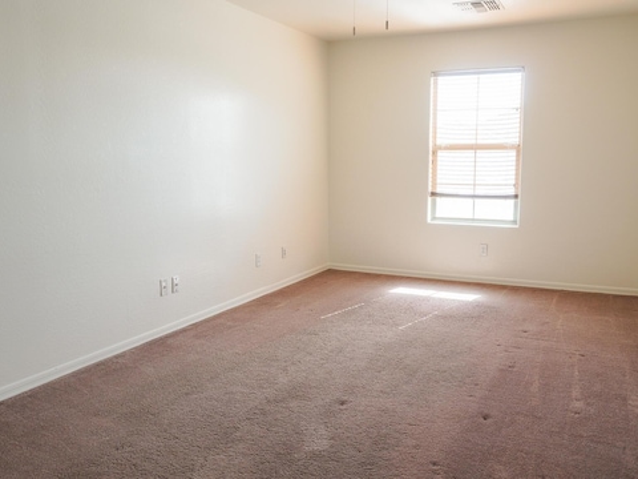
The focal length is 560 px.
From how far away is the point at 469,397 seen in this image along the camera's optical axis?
3.03 meters

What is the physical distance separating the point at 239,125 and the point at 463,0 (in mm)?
2114

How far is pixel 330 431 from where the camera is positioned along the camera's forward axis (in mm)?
2658

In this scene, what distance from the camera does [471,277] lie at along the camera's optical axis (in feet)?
19.4

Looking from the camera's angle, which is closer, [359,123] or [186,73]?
[186,73]

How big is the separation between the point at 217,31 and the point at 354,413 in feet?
10.5

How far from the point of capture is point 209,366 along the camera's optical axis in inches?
139

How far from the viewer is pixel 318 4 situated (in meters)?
4.67

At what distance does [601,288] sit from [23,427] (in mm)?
4921

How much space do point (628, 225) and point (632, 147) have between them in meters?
0.72

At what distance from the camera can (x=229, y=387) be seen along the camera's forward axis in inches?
126

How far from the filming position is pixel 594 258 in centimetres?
534

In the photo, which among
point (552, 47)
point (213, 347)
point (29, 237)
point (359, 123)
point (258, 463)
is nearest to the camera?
point (258, 463)

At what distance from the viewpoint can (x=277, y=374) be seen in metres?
3.38

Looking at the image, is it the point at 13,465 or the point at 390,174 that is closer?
the point at 13,465

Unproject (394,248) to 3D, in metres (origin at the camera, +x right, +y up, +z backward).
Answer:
(0.84, -0.10, -6.26)

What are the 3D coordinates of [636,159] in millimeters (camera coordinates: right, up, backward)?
(2910, 738, -5084)

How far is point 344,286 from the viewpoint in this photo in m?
5.70

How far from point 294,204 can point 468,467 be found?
385cm

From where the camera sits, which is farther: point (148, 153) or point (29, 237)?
point (148, 153)

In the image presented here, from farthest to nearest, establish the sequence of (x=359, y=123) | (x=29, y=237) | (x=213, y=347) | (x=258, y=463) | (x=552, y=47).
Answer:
(x=359, y=123)
(x=552, y=47)
(x=213, y=347)
(x=29, y=237)
(x=258, y=463)

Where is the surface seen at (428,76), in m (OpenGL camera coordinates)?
(1.15, 1.70, -5.85)

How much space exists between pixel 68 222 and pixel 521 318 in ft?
11.2
